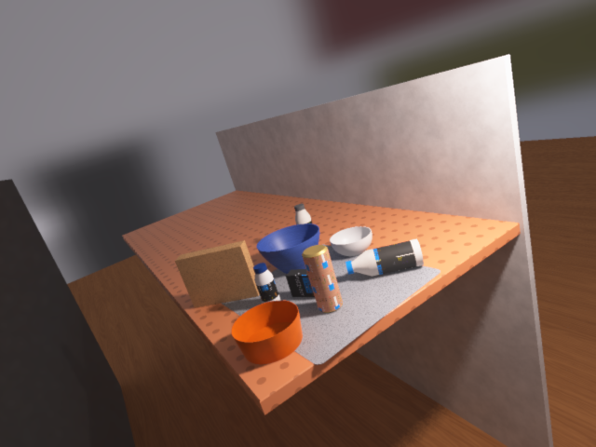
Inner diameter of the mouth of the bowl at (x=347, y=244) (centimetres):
10.9
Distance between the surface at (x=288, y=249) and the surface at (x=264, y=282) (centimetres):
12.1
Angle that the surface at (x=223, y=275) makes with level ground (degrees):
90
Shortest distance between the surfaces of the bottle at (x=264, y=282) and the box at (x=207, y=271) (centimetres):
3.8
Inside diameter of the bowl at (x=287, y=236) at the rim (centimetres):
17.0
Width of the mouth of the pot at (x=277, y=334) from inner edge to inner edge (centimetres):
13.0
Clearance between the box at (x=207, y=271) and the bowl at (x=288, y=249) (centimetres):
3.9
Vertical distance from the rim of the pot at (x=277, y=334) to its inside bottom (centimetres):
4.8
